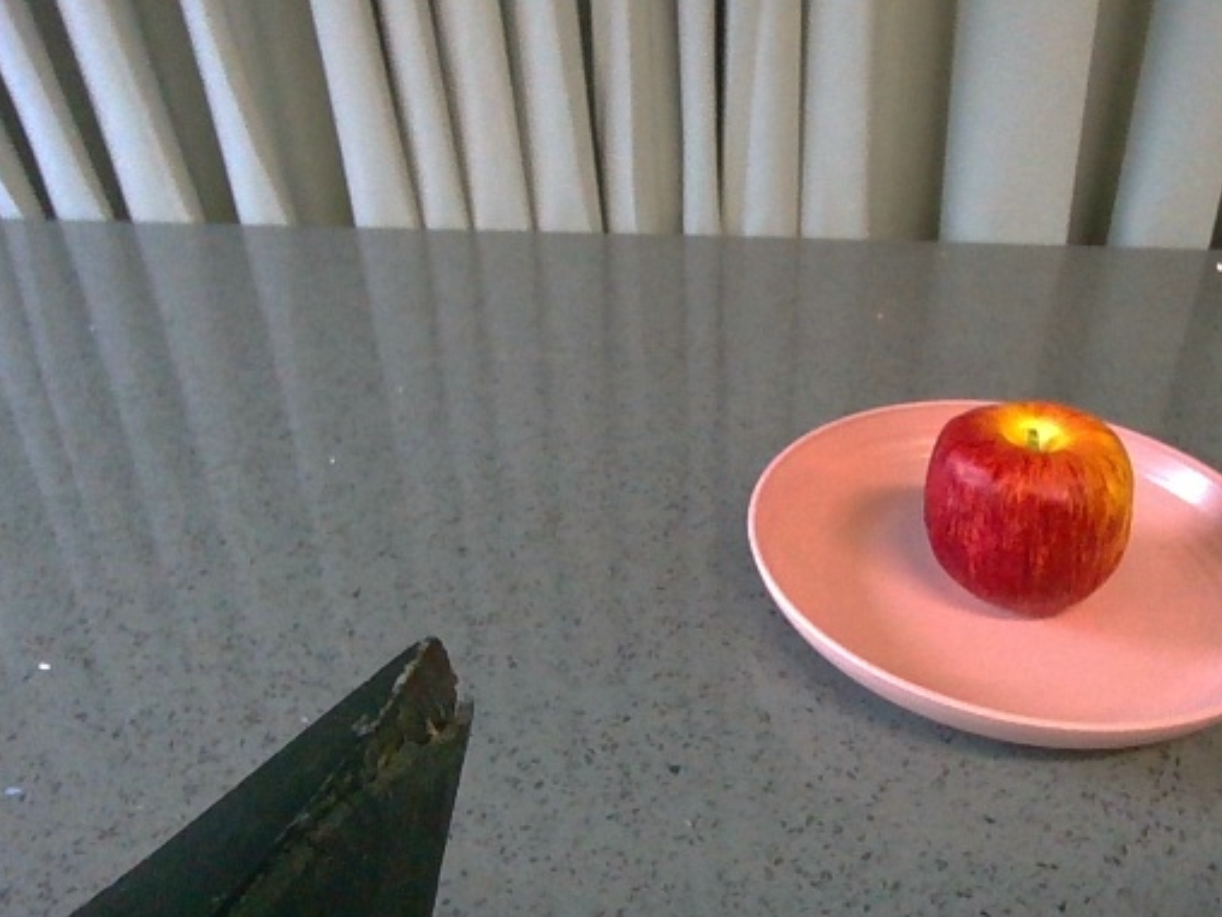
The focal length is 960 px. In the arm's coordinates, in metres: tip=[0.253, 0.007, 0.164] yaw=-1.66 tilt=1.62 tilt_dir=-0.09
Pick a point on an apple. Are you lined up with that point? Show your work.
Apple: pixel (1030, 477)
Spot straight below the gripper: below the image
Offset right in the image ≈ 0.082 m
Offset up in the image ≈ 0.183 m
Image right, in the arm's axes = (cos(yaw), sin(yaw)) = (cos(-1.66), sin(-1.66)) = (-0.089, -0.996)
Image up, in the arm's axes = (-sin(yaw), cos(yaw)) = (0.996, -0.089)
Move = offset right * image right + offset up * image up = 0.082 * (-0.089, -0.996) + 0.183 * (0.996, -0.089) = (0.175, -0.098) m
Goal = tip + move = (0.253, 0.007) + (0.175, -0.098) = (0.428, -0.091) m
Length of the move = sqrt(0.175^2 + (-0.098)^2) = 0.201 m
Lined up (within 0.02 m)? 0.201 >= 0.02, so no
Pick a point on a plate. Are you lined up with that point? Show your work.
Plate: pixel (1153, 658)
Spot straight below the gripper: below the image
Offset right in the image ≈ 0.129 m
Offset up in the image ≈ 0.169 m
Image right, in the arm's axes = (cos(yaw), sin(yaw)) = (cos(-1.66), sin(-1.66)) = (-0.089, -0.996)
Image up, in the arm's axes = (-sin(yaw), cos(yaw)) = (0.996, -0.089)
Move = offset right * image right + offset up * image up = 0.129 * (-0.089, -0.996) + 0.169 * (0.996, -0.089) = (0.157, -0.144) m
Goal = tip + move = (0.253, 0.007) + (0.157, -0.144) = (0.410, -0.137) m
Length of the move = sqrt(0.157^2 + (-0.144)^2) = 0.213 m
Lined up (within 0.02 m)? 0.213 >= 0.02, so no
